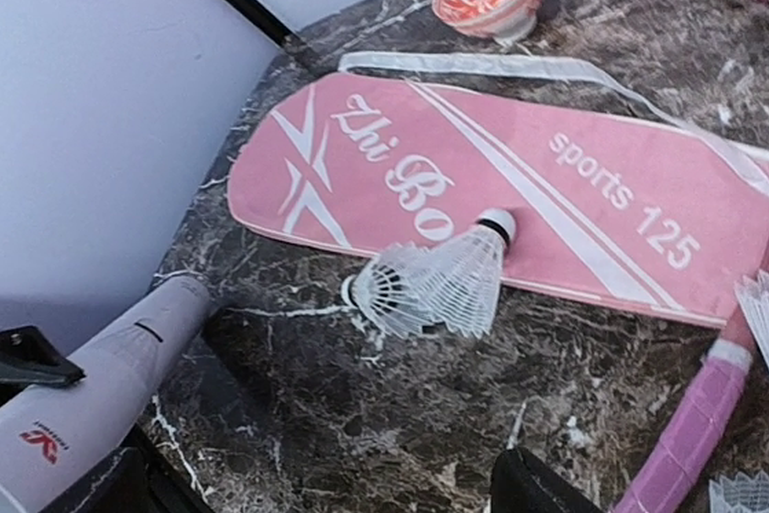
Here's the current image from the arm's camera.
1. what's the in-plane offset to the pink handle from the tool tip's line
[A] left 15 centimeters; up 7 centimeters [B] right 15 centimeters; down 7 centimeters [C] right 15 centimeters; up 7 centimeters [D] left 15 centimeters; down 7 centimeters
[B]
